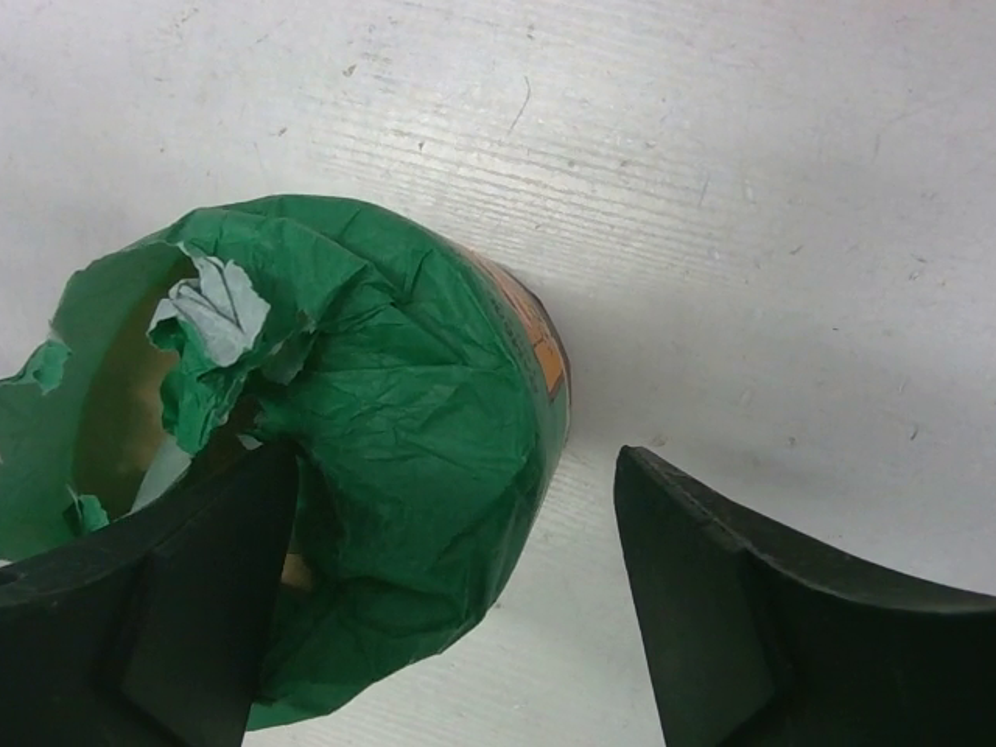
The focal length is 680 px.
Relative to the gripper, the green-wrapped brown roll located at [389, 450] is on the left.
